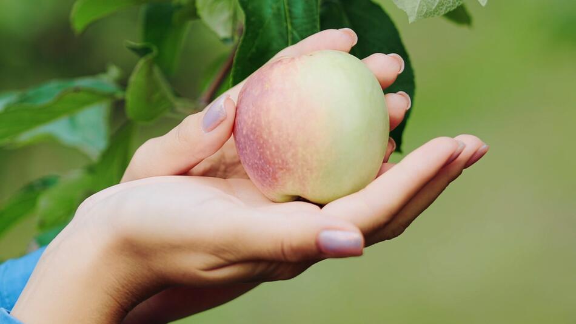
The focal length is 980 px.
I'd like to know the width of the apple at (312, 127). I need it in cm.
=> 7.2 cm
